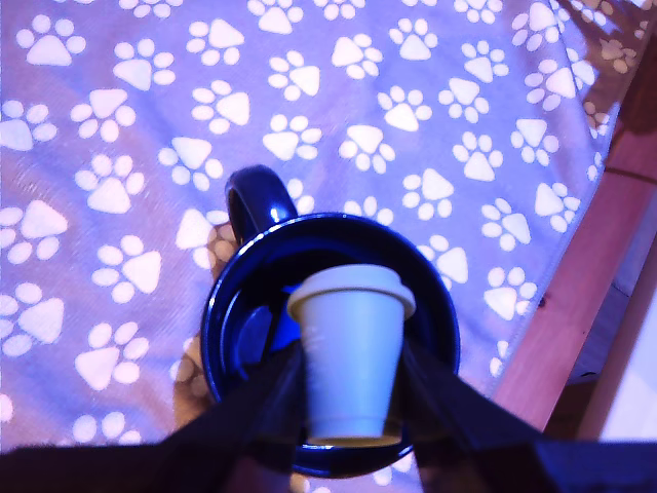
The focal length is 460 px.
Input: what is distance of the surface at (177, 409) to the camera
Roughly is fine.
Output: About 21 cm.
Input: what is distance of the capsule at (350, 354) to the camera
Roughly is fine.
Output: About 11 cm.
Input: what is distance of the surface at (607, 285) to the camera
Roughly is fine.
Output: About 28 cm.
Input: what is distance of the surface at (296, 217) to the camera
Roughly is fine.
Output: About 15 cm.
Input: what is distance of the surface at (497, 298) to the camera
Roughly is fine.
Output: About 26 cm.
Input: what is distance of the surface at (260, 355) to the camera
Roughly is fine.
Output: About 20 cm.
